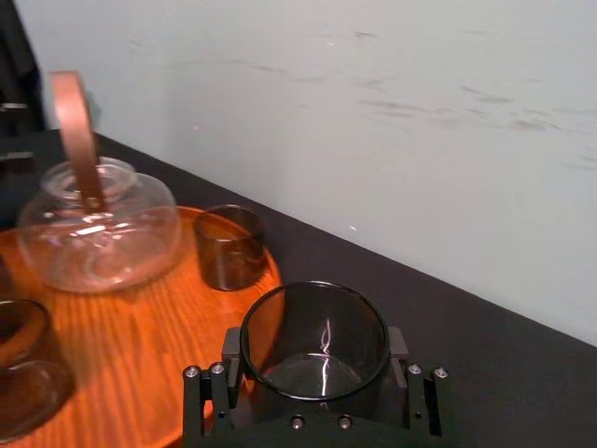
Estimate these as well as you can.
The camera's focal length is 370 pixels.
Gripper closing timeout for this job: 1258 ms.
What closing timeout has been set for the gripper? The gripper closing timeout is set to 1258 ms.
Find the depth of pixel [481, 91]. No need to be exact. 30 centimetres
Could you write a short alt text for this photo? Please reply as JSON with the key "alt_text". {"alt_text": "A gripper holds a dark see-through cup near a round orange-brown tray with a clear teapot and more cups, against a scuffed pale wall."}
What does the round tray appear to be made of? Wood, or something wood-grained
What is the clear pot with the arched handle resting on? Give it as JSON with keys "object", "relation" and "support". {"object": "clear pot with arched handle", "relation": "on", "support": "round orange-brown tray"}
